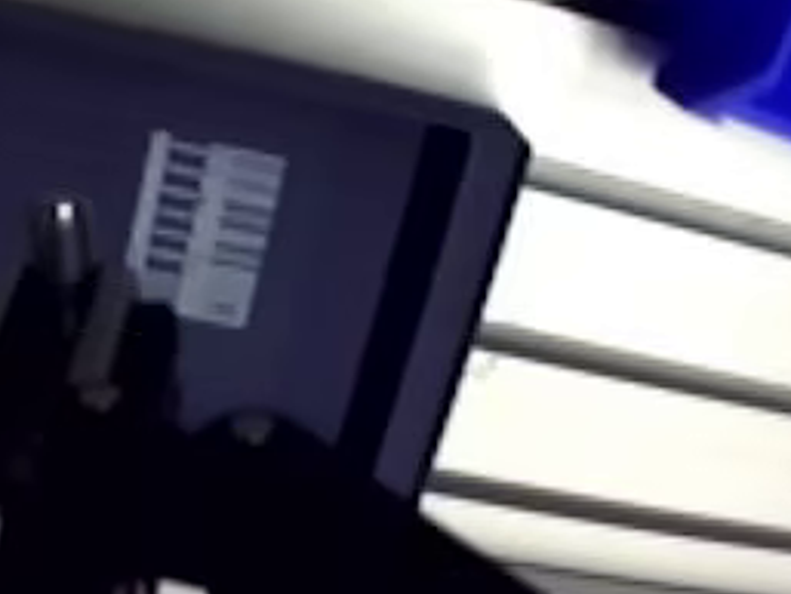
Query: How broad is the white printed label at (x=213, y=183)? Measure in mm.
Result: About 36 millimetres across.
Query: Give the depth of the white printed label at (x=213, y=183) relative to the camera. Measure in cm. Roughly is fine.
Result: The white printed label at (x=213, y=183) sits about 31 centimetres away.
